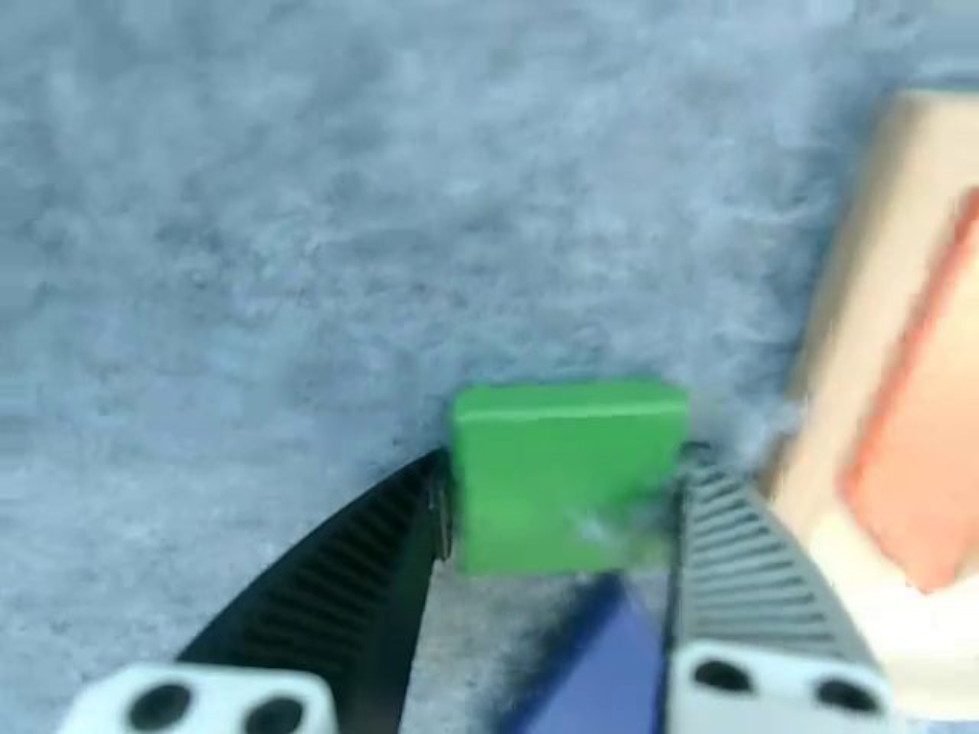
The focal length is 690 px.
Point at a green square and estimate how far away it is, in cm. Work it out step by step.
Location: (548, 457)
Endpoints: (457, 481), (668, 474)
Size in pixels = √((668 - 457)² + (481 - 474)²) = 211 px
True size ≈ 3.3 cm
Distance from the camera = focal length × true size / size in pixels = 690 × 3.3 / 211 = 10.8 cm
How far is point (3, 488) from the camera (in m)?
0.117
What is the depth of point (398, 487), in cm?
10.8
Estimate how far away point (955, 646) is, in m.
0.132
